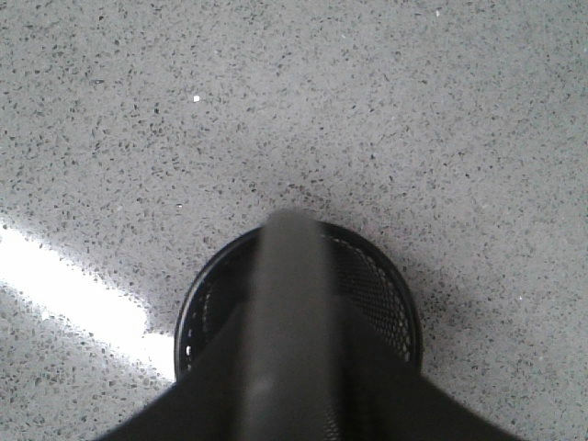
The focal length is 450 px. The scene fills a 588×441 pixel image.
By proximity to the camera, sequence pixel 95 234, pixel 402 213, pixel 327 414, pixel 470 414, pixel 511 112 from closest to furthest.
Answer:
pixel 470 414 < pixel 327 414 < pixel 95 234 < pixel 402 213 < pixel 511 112

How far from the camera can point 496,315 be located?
0.277 metres

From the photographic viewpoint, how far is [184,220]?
0.251 metres

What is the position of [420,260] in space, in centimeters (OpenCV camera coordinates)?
(7.4, 3.0, 27.3)

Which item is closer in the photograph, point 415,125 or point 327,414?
point 327,414

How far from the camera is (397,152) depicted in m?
0.279

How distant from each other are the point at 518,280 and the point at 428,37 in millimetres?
165

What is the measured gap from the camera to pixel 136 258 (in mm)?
244

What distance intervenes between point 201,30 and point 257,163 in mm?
85

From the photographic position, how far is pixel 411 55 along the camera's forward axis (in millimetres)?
289

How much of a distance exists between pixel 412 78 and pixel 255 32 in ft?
0.336

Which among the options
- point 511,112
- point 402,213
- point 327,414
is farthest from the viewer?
point 511,112

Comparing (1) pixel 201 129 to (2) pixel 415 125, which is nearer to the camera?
(1) pixel 201 129

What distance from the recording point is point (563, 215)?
29.3cm

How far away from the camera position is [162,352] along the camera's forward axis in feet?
0.790

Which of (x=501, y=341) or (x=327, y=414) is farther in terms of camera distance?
(x=501, y=341)

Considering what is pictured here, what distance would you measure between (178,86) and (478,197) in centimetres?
19.4

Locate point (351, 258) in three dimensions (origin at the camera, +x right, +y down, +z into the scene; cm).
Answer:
(2.1, 1.9, 17.7)

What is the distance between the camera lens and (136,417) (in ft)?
0.222

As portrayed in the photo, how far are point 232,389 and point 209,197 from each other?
182 mm

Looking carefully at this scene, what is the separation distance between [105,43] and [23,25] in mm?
44

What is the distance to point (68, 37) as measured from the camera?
0.830 ft

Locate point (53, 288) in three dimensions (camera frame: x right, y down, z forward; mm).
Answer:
(-127, 40, 236)
